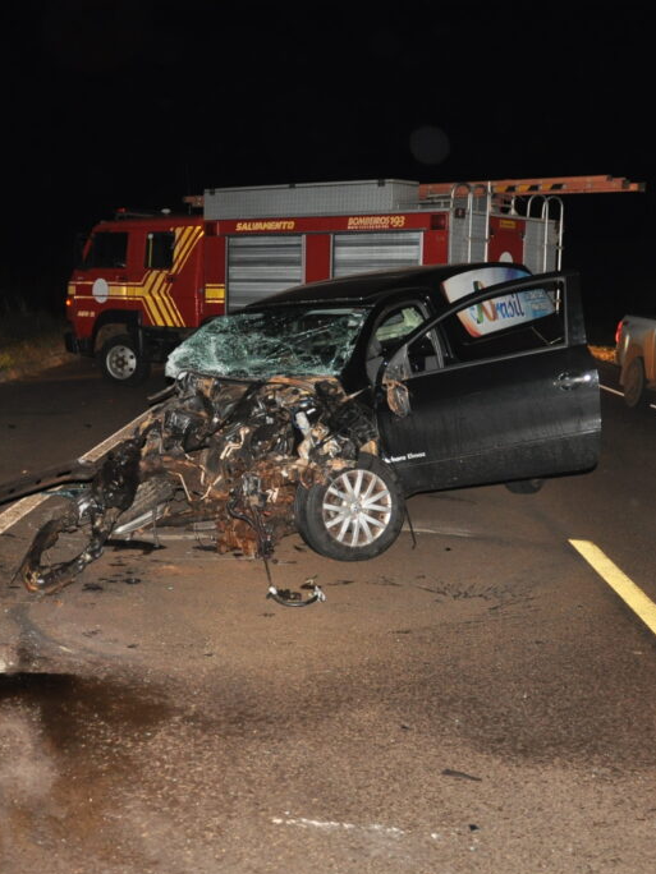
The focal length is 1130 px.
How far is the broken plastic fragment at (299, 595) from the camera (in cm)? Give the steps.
Opposite edges: (267, 598), (323, 591)
Actual size ~ 31.6 cm
Size in the image = sqrt((323 - 267)**2 + (598 - 591)**2) = 56 px
Depth = focal length * actual size / size in the image = 1130 * 31.6 / 56 = 637.6 cm
